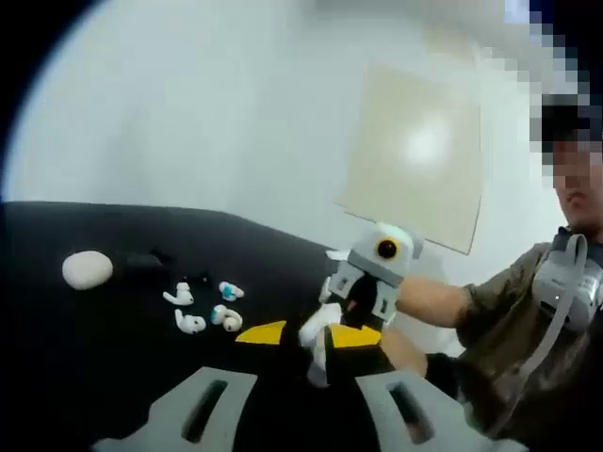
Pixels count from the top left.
What is the depth value of pixel (200, 266), in inches? Digits only.
9.6
How much farther from the viewer is pixel (277, 191) than pixel (141, 294), in inches? Digits only.
26.4
Please estimate how far pixel (448, 198) lies from pixel (468, 263). Use inches. Digits only.
11.4
Length of the straight line joining pixel (200, 266) and pixel (141, 294), in inches? Digits only.
4.4
need distance pixel (373, 88) to pixel (277, 191)
Use inches. Digits only.
24.8
Is pixel (448, 198) more distant from the camera than 19 inches? Write 1 for yes and 0 for no.
1
